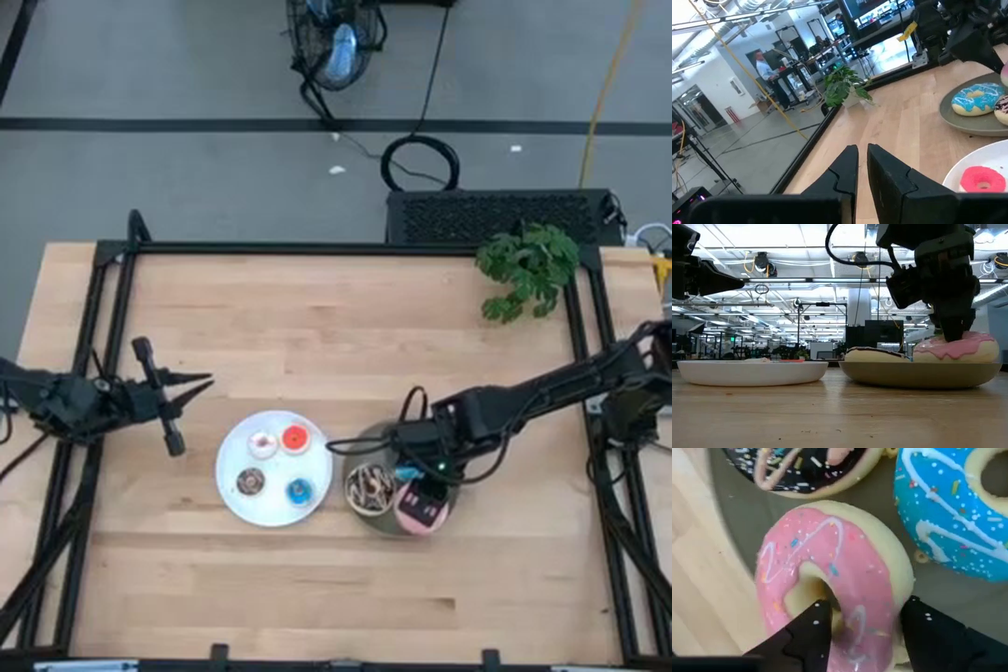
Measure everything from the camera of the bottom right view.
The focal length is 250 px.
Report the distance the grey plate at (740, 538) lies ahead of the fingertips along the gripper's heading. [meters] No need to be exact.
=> about 0.07 m
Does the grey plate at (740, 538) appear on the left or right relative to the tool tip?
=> left
